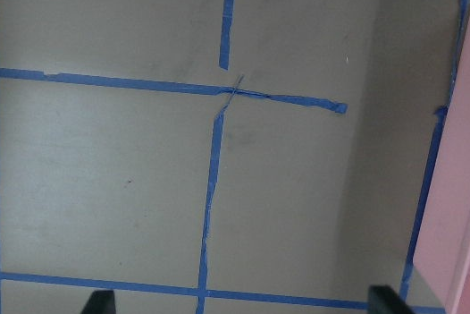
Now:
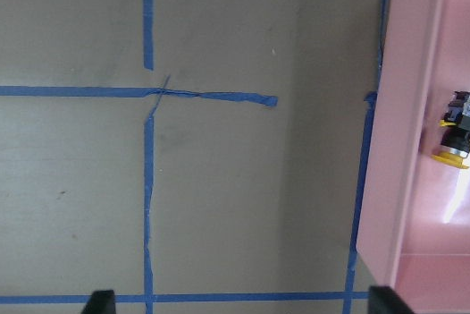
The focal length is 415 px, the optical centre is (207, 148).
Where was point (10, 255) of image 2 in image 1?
[73, 238]
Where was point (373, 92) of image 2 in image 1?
[444, 106]
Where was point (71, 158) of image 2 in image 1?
[140, 149]
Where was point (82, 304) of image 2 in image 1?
[136, 292]
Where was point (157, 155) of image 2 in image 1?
[223, 152]
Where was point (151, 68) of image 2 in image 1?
[225, 67]
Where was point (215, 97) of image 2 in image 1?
[285, 100]
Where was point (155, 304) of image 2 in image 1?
[206, 299]
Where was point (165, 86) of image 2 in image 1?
[238, 86]
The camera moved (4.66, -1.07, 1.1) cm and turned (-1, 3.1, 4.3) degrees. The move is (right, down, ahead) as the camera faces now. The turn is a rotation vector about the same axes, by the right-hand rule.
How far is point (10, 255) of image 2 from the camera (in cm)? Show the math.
Same point in image 1: (73, 238)
Lens distortion: small
Without the rotation = (73, 238) rotated by (1, -3.1, -4.3) degrees = (55, 243)
Disparity in x = 55 - 10 = 45 px
Pixels from centre = 55 - 207 = -152 px
Depth = (focal length * move right - pixels from centre * move ahead) / disparity = (415 * 4.66 - (-152) * 1.1) / 45 = (1933.9 - (-167.2)) / 45 = 2101.1 / 45 = 46.7 cm
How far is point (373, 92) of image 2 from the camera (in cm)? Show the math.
Same point in image 1: (444, 106)
Lens distortion: small
Without the rotation = (444, 106) rotated by (1, -3.1, -4.3) degrees = (412, 84)
Disparity in x = 412 - 373 = 39 px
Pixels from centre = 412 - 207 = 205 px
Depth = (focal length * move right - pixels from centre * move ahead) / disparity = (415 * 4.66 - 205 * 1.1) / 39 = (1933.9 - 225.5) / 39 = 1708.4 / 39 = 43.8 cm
